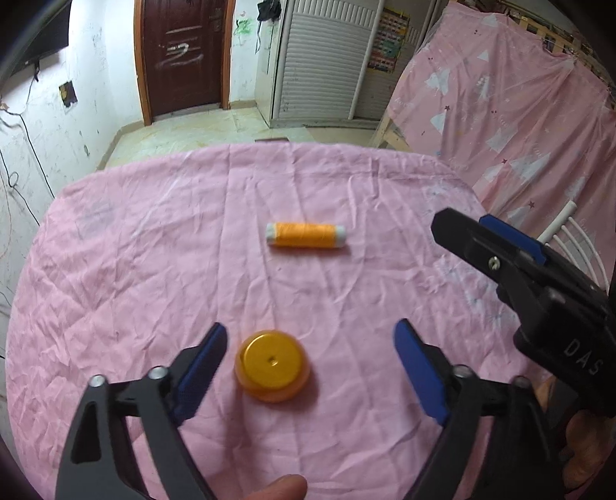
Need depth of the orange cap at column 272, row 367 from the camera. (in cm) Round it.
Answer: I'd estimate 10 cm.
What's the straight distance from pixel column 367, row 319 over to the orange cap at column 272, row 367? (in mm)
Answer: I get 73 mm.
